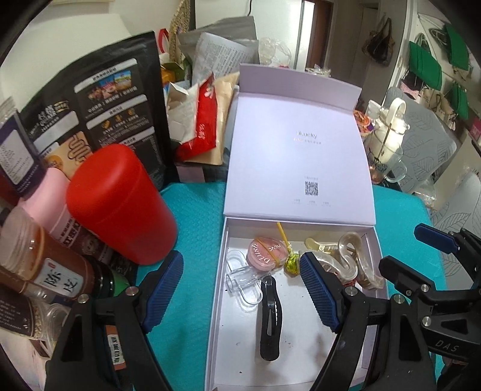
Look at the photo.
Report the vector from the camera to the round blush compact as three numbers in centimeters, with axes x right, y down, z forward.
3.5, 6.5, 23.4
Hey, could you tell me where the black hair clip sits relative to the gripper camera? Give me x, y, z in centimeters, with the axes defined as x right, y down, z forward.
3.8, 11.9, 19.5
